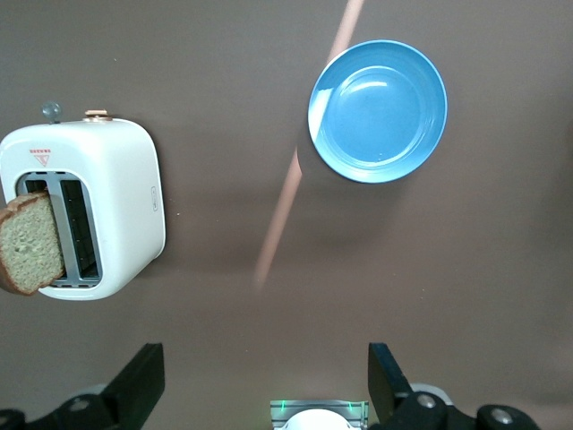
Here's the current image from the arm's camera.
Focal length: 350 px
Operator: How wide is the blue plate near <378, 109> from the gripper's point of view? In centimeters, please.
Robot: 19.7 centimeters.
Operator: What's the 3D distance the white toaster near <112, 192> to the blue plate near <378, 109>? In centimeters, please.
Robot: 38.1 centimeters.
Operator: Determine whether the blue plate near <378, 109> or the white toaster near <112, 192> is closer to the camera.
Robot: The white toaster.
